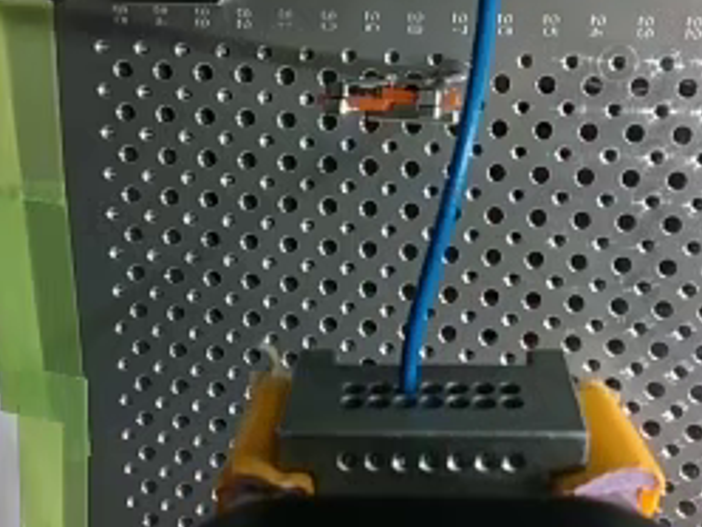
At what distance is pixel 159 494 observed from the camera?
47.2 cm

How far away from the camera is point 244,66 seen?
407mm

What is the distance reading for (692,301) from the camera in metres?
0.381

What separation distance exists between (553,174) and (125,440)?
266 millimetres

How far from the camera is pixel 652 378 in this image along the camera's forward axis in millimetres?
394

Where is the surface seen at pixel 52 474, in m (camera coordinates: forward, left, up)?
(0.485, 0.164, -0.117)

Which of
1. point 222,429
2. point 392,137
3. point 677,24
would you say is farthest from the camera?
point 222,429

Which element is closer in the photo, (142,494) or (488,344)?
(488,344)

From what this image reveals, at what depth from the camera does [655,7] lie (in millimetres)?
356

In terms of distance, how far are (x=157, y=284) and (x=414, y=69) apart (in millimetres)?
170

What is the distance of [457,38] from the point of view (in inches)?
14.91

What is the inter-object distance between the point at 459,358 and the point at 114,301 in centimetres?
18.0

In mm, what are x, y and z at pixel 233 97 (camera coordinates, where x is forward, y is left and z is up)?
(409, 55, 78)

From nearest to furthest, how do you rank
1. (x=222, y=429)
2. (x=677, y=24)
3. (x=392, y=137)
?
1. (x=677, y=24)
2. (x=392, y=137)
3. (x=222, y=429)

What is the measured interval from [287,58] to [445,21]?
2.96 inches

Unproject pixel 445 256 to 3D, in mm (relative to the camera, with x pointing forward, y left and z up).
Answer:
(410, -46, 3)

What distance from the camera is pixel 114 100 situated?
1.388ft

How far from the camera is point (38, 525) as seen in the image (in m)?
0.495

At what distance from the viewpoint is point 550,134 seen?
14.91 inches

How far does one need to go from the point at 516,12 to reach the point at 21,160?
9.97 inches

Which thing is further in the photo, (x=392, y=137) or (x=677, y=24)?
(x=392, y=137)

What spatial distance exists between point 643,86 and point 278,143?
169 millimetres

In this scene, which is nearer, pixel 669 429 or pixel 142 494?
pixel 669 429
